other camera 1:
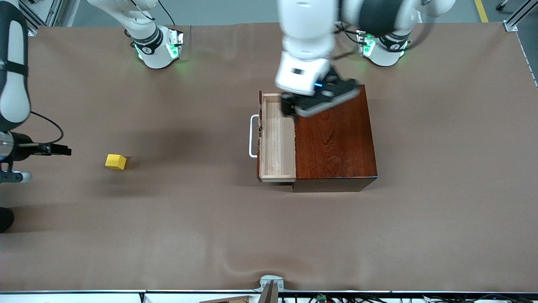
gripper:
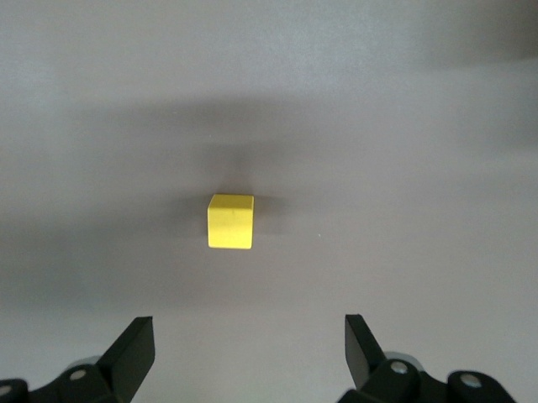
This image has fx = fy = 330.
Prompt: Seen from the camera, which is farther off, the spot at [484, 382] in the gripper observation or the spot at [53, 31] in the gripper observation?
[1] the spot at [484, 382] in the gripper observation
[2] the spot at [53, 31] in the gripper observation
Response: [2] the spot at [53, 31] in the gripper observation

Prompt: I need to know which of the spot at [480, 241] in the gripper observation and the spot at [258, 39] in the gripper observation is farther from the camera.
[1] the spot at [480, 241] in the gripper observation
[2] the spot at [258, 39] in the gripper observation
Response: [1] the spot at [480, 241] in the gripper observation

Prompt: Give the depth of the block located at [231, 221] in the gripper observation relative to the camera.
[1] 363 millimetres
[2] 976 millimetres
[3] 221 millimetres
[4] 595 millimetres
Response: [1] 363 millimetres

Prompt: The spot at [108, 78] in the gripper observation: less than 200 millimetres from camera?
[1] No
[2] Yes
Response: [1] No

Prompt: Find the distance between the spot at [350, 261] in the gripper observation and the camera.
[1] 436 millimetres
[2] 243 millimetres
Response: [1] 436 millimetres

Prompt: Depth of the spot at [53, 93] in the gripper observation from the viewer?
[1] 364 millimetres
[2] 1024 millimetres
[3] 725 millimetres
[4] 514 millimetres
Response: [1] 364 millimetres

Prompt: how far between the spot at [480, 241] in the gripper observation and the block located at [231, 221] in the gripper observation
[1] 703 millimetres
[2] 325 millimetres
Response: [2] 325 millimetres

